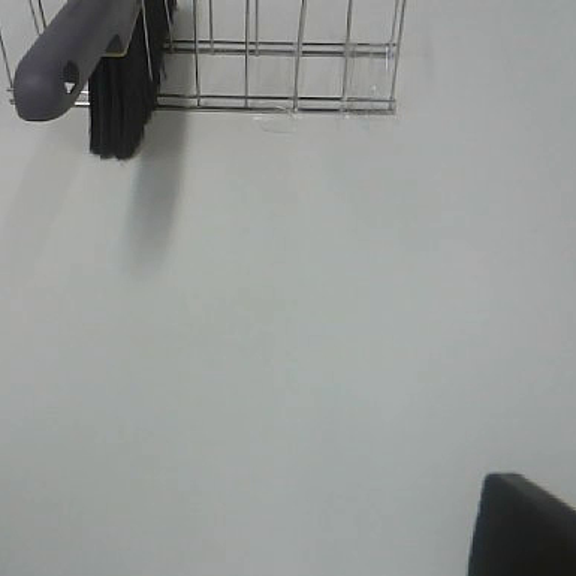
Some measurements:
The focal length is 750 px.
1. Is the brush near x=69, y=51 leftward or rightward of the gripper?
Left
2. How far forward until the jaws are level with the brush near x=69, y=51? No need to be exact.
33 centimetres
